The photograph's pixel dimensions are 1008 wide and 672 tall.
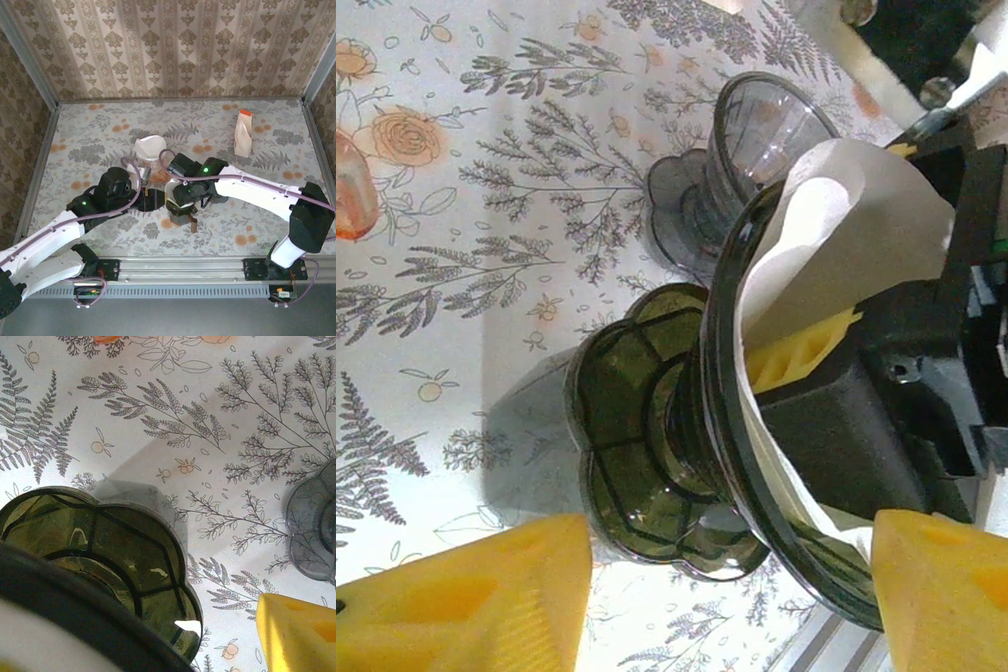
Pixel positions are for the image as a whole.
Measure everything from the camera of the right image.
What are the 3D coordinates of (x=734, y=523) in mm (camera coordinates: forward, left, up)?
(169, -20, -58)

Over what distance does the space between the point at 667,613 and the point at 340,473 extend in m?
0.154

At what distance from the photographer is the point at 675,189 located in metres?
0.319

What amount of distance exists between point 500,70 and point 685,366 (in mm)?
210

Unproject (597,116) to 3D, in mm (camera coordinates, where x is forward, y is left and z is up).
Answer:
(320, 43, 127)

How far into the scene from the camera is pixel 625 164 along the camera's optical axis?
0.321 meters

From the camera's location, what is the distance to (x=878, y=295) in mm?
116

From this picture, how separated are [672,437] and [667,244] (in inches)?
6.79

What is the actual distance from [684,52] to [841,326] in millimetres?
325

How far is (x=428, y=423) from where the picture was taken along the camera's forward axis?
0.228m

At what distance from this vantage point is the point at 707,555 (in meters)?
0.163

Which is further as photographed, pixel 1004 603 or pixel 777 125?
pixel 777 125

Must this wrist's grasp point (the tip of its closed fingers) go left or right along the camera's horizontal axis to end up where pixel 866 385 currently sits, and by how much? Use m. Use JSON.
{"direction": "right", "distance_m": 0.030}

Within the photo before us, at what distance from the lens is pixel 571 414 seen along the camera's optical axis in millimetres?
160

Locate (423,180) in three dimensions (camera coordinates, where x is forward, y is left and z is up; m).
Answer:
(0.254, 0.111, 0.069)

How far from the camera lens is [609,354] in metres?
0.167

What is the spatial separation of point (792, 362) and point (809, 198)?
42 millimetres

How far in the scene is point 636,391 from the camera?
16.6cm

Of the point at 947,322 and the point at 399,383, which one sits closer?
the point at 947,322

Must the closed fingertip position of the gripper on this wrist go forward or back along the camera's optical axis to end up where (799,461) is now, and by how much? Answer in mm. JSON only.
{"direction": "forward", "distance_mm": 40}

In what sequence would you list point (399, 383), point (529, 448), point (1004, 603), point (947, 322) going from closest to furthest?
1. point (1004, 603)
2. point (947, 322)
3. point (399, 383)
4. point (529, 448)

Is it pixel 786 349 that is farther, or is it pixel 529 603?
pixel 786 349

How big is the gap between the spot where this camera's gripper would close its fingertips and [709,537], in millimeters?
76

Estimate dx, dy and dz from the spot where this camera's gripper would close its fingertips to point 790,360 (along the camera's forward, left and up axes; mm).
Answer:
(40, -19, 28)

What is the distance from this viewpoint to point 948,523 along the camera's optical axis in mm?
79

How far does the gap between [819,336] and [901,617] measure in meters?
0.065

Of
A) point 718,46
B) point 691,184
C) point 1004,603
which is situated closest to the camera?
point 1004,603
